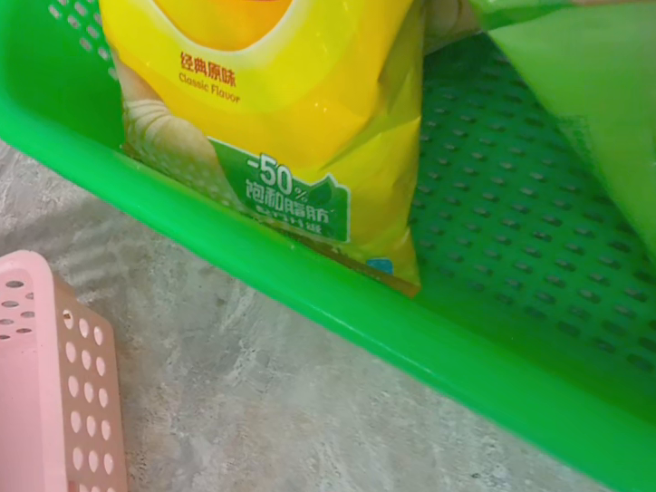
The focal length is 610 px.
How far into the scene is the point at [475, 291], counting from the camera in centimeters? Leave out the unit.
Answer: 28.1
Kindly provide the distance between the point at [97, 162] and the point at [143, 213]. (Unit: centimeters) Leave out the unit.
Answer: 3.1
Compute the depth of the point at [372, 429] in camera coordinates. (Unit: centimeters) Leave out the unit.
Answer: 27.4
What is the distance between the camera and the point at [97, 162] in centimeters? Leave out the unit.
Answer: 22.4
